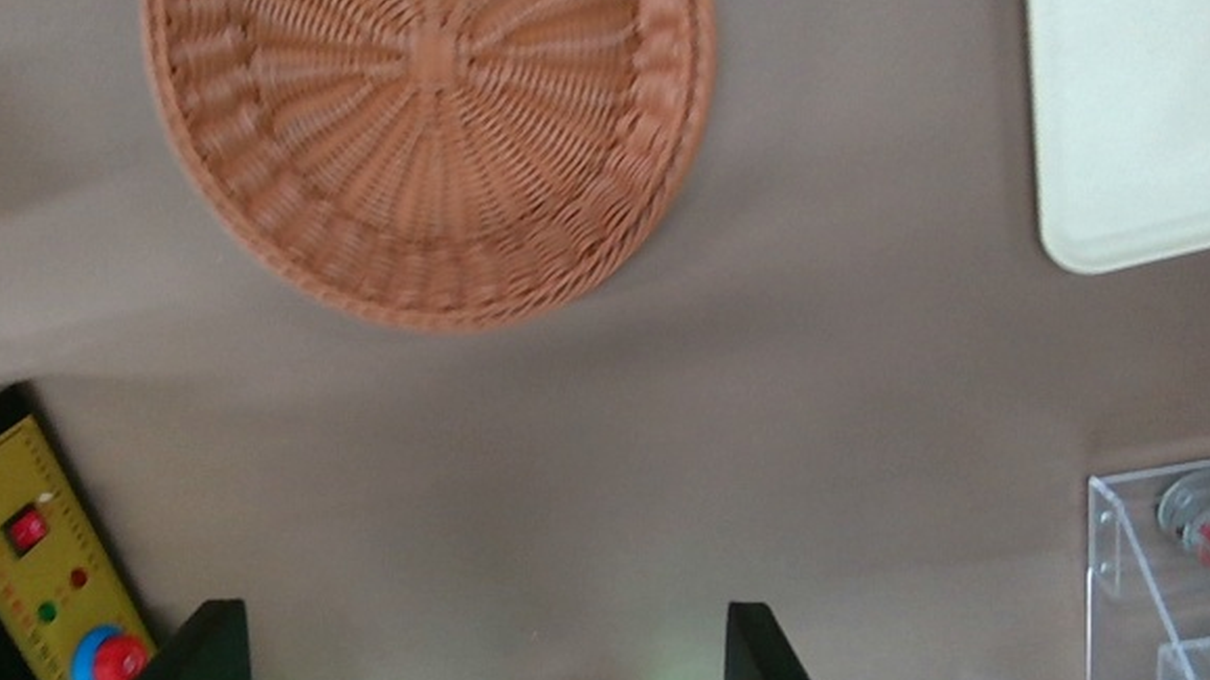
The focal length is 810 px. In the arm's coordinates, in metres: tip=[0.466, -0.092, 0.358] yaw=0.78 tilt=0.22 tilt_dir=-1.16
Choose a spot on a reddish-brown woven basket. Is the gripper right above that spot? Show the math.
Reddish-brown woven basket: at (430, 51)
Where the gripper would land: (574, 238)
Error right in the picture: about -0.081 m
Error up in the picture: about 0.101 m
Picture right, in the arm's axes = (cos(yaw), sin(yaw)) = (cos(0.78), sin(0.78)) = (0.711, 0.703)
Picture up, in the arm's axes = (-sin(yaw), cos(yaw)) = (-0.703, 0.711)
Move = error right * picture right + error up * picture up = -0.081 * (0.711, 0.703) + 0.101 * (-0.703, 0.711) = (-0.129, 0.015) m
Goal = tip + move = (0.466, -0.092) + (-0.129, 0.015) = (0.337, -0.077) m
Length of the move = sqrt((-0.129)^2 + 0.015^2) = 0.130 m
Lined up (within 0.02 m)? 0.130 >= 0.02, so no
